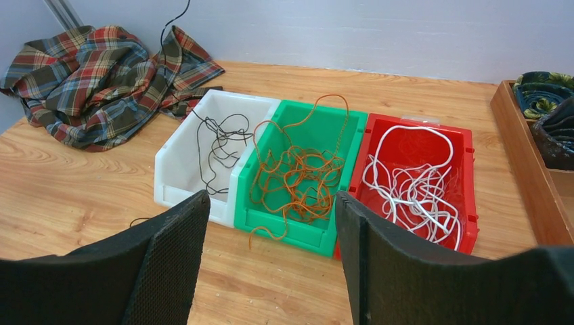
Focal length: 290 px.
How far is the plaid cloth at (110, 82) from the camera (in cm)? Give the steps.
Real size ≈ 38.1 cm
Edge pixels: (24, 109), (208, 53)
Size in pixels = √((208 - 24)² + (109 - 53)²) = 192 px
Distance = focal length · real size / size in pixels = 290 · 38.1 / 192 = 57.5 cm
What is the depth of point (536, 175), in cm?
33.5
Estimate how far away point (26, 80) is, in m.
0.565
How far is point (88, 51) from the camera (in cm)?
60.1
